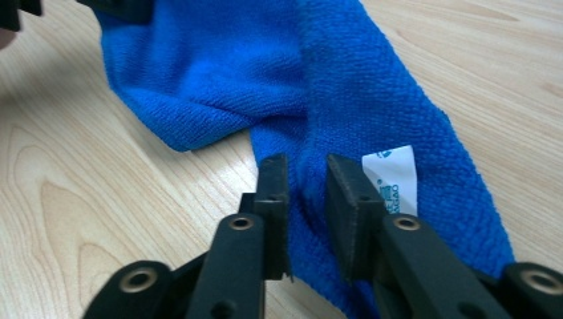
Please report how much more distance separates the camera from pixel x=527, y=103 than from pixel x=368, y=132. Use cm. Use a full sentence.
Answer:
Taking pixel x=368, y=132 as the reference, pixel x=527, y=103 is farther away by 4.8 centimeters.
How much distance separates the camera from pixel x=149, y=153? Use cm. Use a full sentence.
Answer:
From where the picture was taken, pixel x=149, y=153 is about 17.0 centimeters away.
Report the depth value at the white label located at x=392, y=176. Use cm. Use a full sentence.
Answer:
From where the picture was taken, the white label located at x=392, y=176 is about 9.5 centimeters away.
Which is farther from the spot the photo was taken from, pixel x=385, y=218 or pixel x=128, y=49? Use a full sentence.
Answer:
Comparing pixel x=128, y=49 and pixel x=385, y=218, the more distant object is pixel x=128, y=49.
